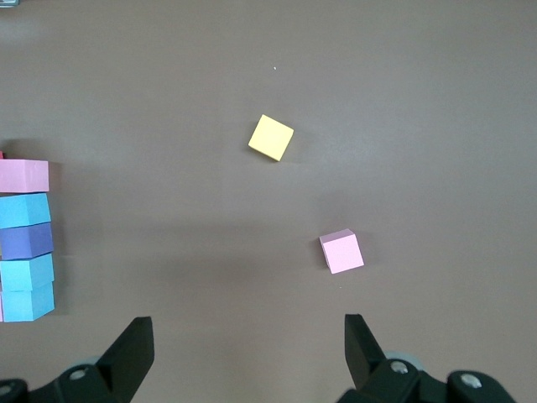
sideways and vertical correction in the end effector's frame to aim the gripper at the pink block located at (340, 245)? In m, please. 0.140 to the right and 0.065 down
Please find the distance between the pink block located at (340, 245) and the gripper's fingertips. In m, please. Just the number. 0.441
